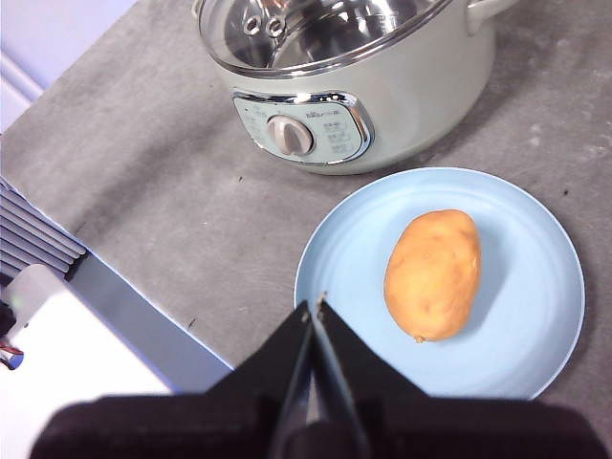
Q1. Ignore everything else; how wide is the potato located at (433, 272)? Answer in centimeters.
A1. 6.2

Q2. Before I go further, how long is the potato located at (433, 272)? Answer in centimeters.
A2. 9.0

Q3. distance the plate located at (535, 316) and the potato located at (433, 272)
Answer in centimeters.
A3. 8.2

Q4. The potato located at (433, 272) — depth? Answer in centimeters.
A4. 27.6

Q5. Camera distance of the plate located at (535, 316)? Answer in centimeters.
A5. 29.4

